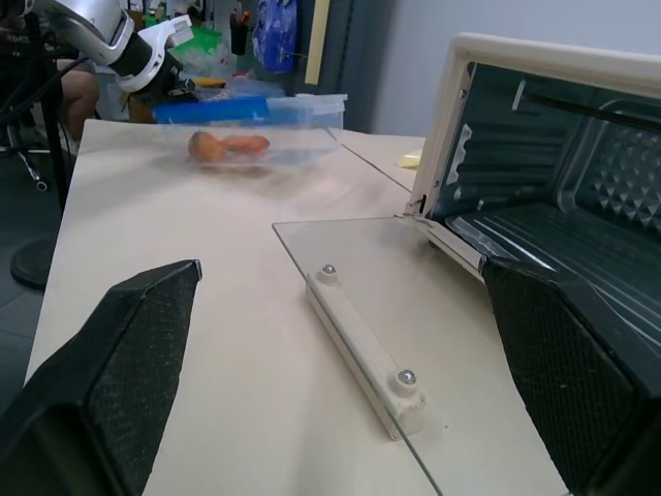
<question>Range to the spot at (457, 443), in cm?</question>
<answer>About 20.6 cm.</answer>
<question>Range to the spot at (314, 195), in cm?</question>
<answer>About 48.9 cm.</answer>
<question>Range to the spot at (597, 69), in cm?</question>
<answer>About 23.5 cm.</answer>
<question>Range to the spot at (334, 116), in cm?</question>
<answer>About 49.3 cm.</answer>
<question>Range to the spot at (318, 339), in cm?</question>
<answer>About 26.7 cm.</answer>
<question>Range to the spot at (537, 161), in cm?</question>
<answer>About 41.7 cm.</answer>
